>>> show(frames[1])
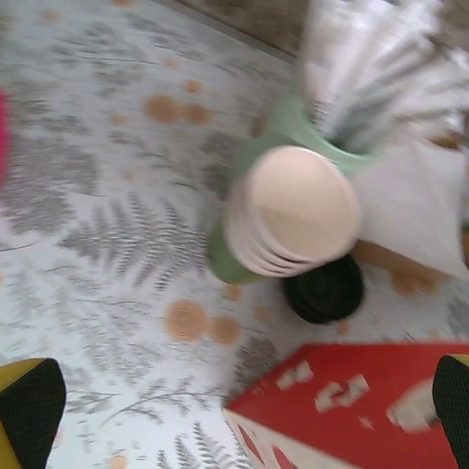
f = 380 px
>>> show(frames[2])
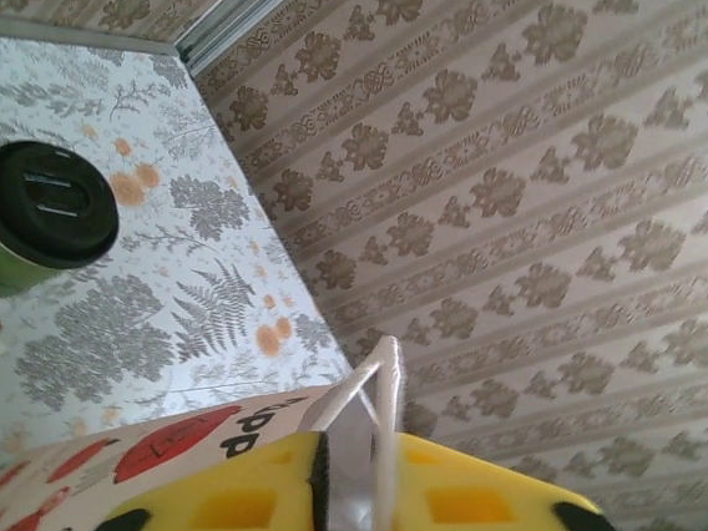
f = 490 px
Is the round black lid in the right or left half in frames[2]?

left

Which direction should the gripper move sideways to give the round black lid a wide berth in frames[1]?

left

